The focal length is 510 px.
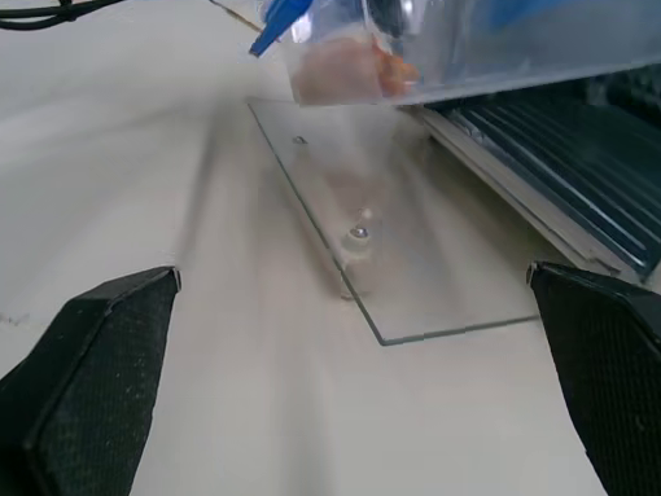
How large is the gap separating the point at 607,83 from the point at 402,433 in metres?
0.40

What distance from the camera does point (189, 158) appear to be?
0.36 m

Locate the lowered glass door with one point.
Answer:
(406, 263)

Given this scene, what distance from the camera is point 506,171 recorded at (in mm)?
348

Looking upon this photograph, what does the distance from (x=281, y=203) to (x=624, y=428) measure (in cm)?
27.4

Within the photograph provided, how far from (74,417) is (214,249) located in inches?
8.83

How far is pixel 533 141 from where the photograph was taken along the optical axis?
39.0 centimetres

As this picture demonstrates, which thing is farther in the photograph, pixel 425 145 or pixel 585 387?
pixel 425 145

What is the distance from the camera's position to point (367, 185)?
36.7cm

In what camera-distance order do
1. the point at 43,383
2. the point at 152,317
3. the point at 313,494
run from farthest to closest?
the point at 313,494 → the point at 152,317 → the point at 43,383

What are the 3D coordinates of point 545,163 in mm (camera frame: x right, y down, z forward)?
(152, -60, 362)

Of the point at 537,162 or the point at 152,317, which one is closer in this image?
the point at 152,317

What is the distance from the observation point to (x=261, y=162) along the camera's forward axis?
14.62 inches

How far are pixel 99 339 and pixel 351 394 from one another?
16.1cm

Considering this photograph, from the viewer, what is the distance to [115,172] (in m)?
0.33

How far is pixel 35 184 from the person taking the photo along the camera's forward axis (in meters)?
0.31

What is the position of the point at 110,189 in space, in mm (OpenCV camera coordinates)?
(-135, -36, 314)

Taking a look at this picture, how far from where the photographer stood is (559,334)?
0.293 feet
